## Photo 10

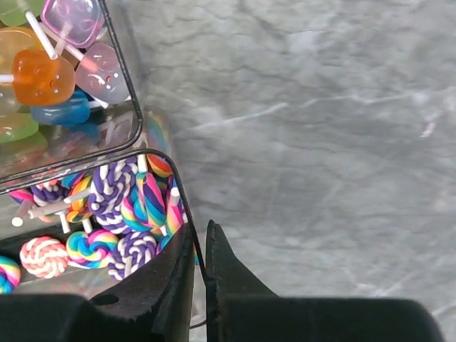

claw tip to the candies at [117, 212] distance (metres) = 0.046
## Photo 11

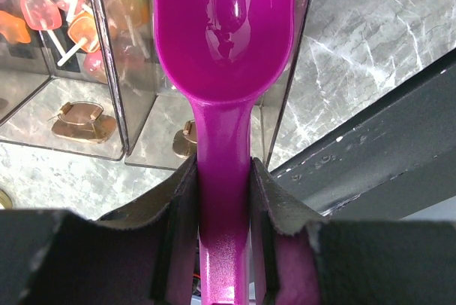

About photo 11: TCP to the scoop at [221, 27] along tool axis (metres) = 0.018
